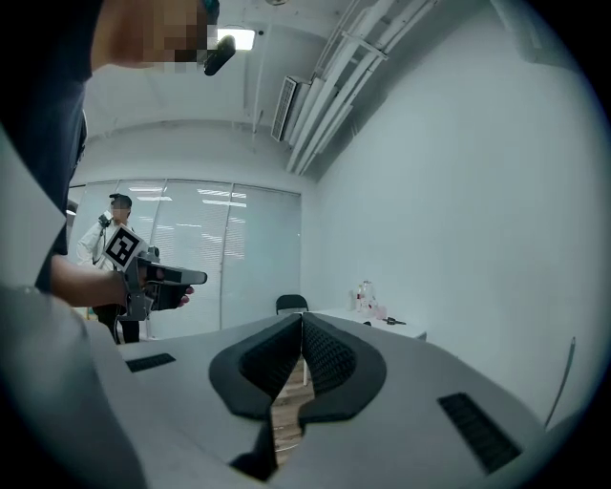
how far apart the surface at x=369, y=147 and the surface at x=295, y=201
(Unit: cm) Answer: Somewhere around 138 centimeters.
Does the camera see the surface at x=206, y=327 at a greater distance than the surface at x=198, y=136? Reply YES or NO. Answer: NO.
Which object lies further away from the lens, the surface at x=419, y=281 or the surface at x=348, y=213? Answer: The surface at x=348, y=213.
More than 390 centimeters between the camera and the surface at x=295, y=157? Reply YES or NO. Answer: NO.
Okay, how far behind the surface at x=369, y=147 does the surface at x=295, y=201 sit in cm? Answer: About 109 centimeters.
how far is it the surface at x=348, y=213 to the surface at x=206, y=327
(Unit: cm) Answer: I get 234 centimeters.
